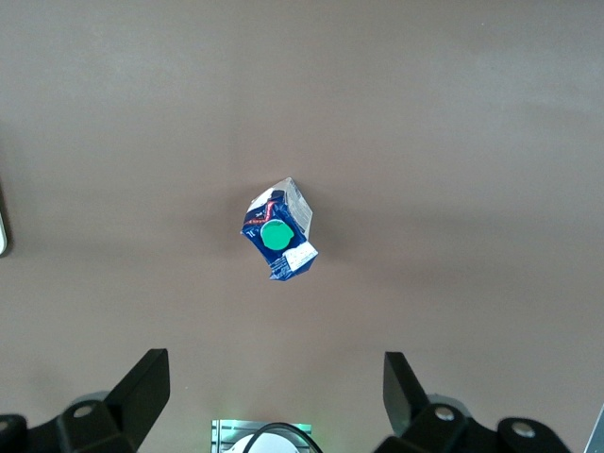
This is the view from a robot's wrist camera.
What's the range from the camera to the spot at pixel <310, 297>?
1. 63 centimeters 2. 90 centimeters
1
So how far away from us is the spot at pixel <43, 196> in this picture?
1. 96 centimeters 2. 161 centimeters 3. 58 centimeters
3
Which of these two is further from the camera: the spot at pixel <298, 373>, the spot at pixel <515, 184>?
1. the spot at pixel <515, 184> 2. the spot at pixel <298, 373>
2
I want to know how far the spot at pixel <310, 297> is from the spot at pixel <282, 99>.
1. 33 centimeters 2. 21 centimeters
1
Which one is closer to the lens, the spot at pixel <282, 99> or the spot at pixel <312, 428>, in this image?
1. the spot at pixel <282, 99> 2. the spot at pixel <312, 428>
1
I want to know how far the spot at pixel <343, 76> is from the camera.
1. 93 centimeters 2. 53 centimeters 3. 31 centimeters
2
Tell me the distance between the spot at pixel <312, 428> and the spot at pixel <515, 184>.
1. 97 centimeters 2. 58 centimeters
2
